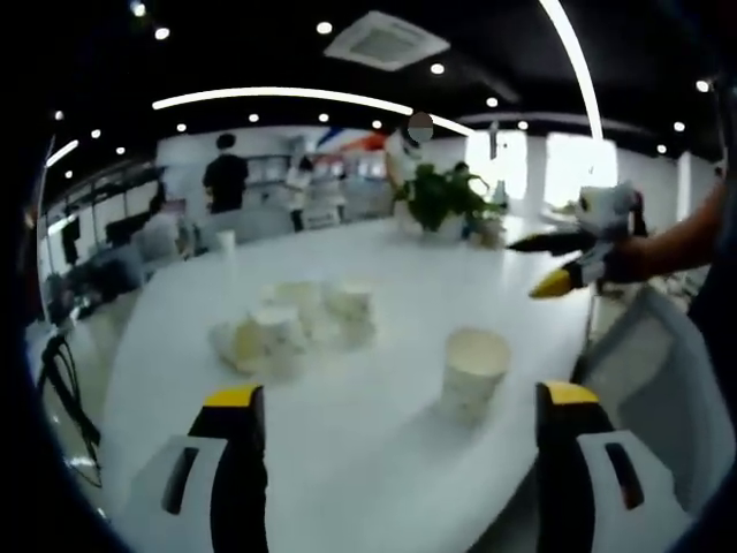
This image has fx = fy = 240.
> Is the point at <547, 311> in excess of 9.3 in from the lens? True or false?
true
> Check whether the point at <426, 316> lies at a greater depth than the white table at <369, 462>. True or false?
true
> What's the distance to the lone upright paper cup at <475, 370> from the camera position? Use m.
The lone upright paper cup at <475, 370> appears at a camera distance of 0.207 m.
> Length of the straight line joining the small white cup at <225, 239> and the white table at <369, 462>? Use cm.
From the small white cup at <225, 239> to the white table at <369, 462> it is 108.9 cm.
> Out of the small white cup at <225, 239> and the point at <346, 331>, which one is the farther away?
Between the small white cup at <225, 239> and the point at <346, 331>, the greater distance from the camera belongs to the small white cup at <225, 239>.
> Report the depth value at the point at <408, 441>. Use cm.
From where the picture was taken, the point at <408, 441> is about 21.3 cm away.
